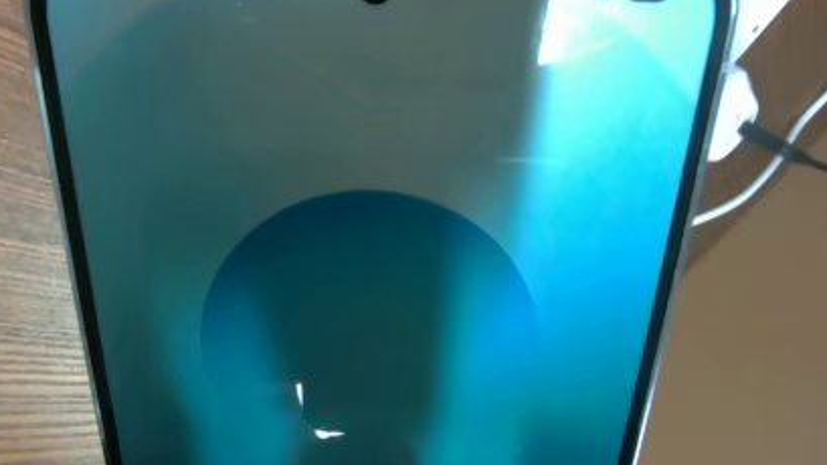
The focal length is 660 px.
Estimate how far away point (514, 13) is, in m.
0.064
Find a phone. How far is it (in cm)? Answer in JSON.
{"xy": [379, 110], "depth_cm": 6.8}
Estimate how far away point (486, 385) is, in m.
0.081
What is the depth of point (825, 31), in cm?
49.3
